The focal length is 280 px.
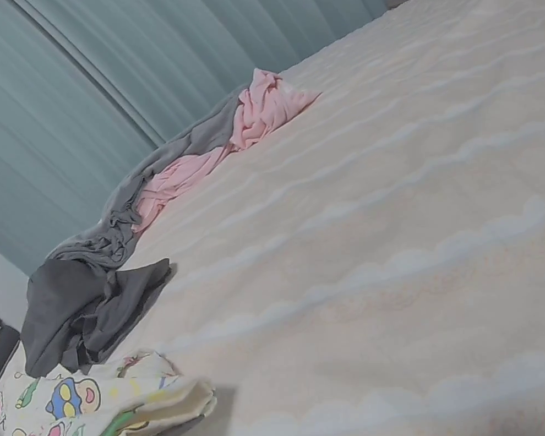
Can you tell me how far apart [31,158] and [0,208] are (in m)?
0.516

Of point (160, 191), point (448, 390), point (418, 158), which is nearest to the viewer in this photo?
point (448, 390)

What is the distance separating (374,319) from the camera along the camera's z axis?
0.470 ft

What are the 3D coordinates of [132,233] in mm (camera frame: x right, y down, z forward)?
(-256, 20, 492)

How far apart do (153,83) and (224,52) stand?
37.2 centimetres

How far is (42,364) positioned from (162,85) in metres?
1.428

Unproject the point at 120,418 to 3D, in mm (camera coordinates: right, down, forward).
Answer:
(-68, 92, 97)

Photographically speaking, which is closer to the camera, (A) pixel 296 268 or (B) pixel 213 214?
(A) pixel 296 268

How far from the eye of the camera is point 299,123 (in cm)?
47.8

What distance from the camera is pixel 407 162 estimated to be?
0.238 metres

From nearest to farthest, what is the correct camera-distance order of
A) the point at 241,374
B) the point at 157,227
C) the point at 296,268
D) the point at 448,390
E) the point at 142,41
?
the point at 448,390 < the point at 241,374 < the point at 296,268 < the point at 157,227 < the point at 142,41

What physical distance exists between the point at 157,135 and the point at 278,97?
3.761ft

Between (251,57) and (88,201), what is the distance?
4.014ft

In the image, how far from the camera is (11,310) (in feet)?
4.765

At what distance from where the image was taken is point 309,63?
959 mm

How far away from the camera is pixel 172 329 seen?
22.0 centimetres

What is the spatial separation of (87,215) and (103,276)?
152.8 centimetres

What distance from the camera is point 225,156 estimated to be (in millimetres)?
556

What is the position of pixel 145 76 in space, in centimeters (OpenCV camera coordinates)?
(-57.8, -73.3, 131.0)

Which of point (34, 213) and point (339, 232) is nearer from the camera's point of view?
point (339, 232)

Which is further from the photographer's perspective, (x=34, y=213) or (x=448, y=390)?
(x=34, y=213)

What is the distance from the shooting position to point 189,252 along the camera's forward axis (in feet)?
1.055

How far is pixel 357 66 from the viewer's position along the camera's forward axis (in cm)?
58.4
